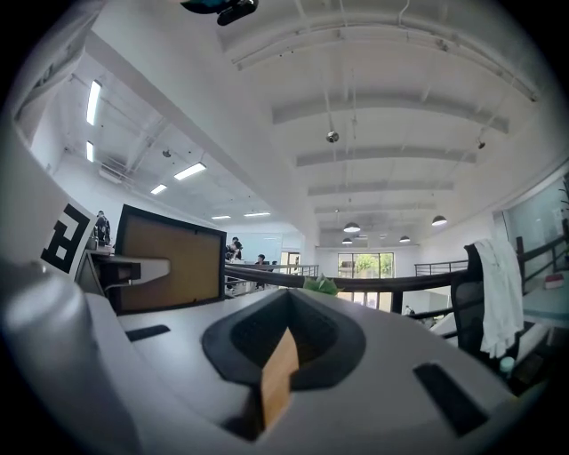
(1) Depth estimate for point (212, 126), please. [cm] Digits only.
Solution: 108.3
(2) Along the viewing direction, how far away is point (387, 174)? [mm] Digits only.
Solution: 3348
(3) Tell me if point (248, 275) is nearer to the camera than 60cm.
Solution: nope
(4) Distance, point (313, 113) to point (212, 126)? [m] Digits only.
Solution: 1.757
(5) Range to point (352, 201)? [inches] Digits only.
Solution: 186.0
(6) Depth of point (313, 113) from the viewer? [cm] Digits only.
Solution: 192.8
